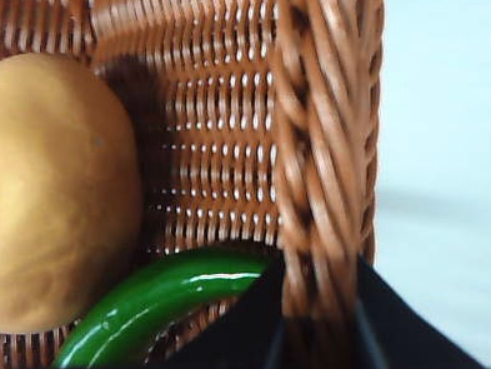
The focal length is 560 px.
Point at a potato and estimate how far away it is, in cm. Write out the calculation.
Position in the image: (28, 192)
Edge pixels: (31, 54), (31, 332)
Apparent size = 332 - 54 = 278 px
Real size ≈ 8.8 cm
Depth = focal length × real size / apparent size = 560 × 8.8 / 278 = 17.7 cm
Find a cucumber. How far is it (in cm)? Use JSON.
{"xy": [153, 309], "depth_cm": 16.4}
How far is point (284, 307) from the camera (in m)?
0.10
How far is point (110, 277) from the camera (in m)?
0.19
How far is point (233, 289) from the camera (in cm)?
16.1
